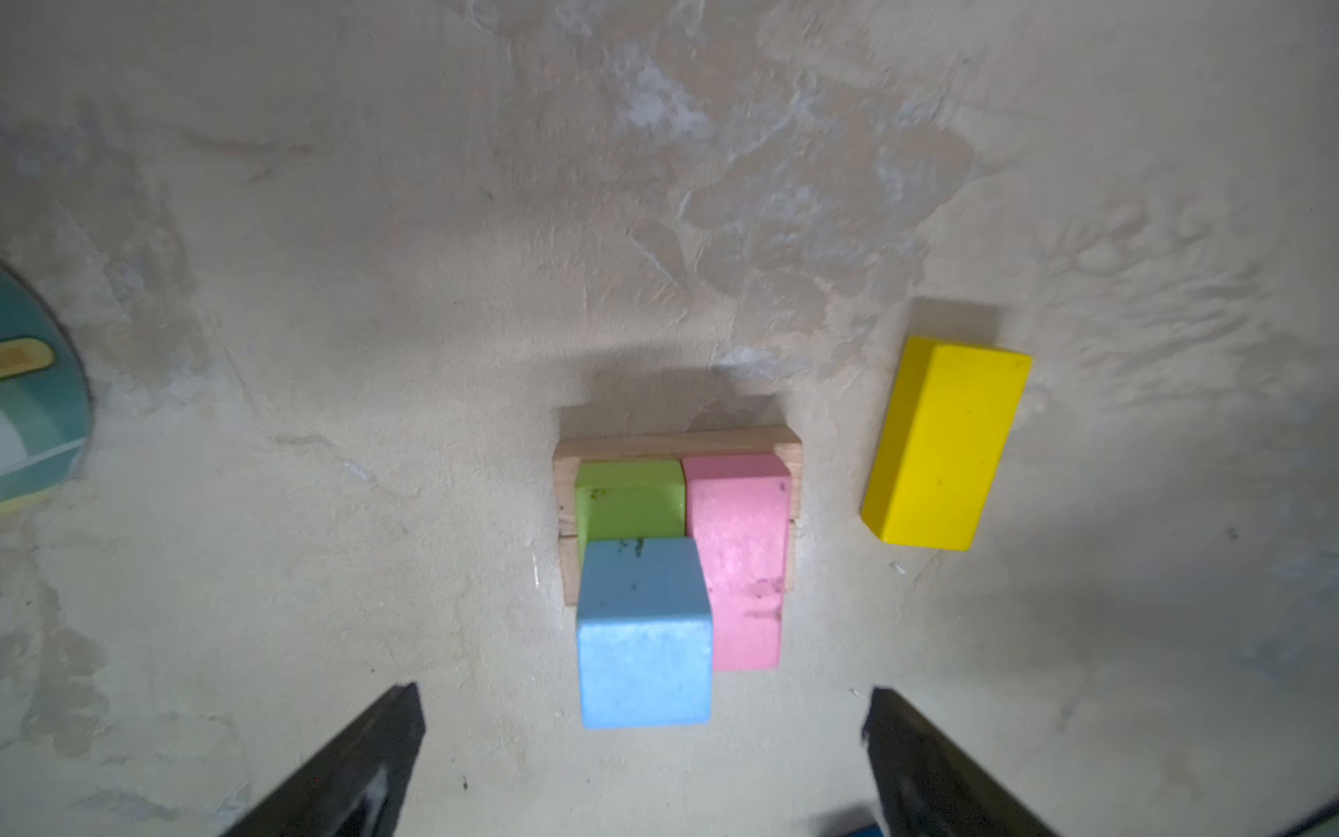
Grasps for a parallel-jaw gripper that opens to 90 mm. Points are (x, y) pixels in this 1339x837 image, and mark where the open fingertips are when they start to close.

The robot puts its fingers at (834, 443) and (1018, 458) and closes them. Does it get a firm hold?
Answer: Yes

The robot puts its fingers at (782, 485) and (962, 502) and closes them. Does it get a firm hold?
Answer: No

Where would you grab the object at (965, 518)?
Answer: [[852, 430], [1007, 448]]

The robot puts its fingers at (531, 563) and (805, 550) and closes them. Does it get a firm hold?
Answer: Yes

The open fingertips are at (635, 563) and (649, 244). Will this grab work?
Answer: No

